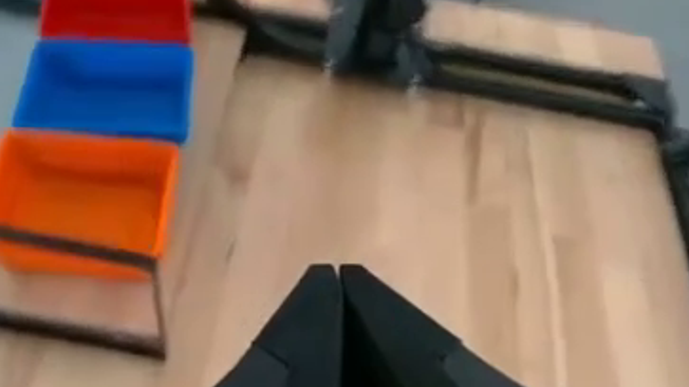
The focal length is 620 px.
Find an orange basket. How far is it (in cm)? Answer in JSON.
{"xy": [82, 186], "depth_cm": 58.3}
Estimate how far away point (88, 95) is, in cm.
64.5
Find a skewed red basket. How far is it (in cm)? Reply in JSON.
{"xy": [103, 4], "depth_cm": 68.2}
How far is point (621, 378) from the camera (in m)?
0.575
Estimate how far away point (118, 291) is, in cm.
53.9
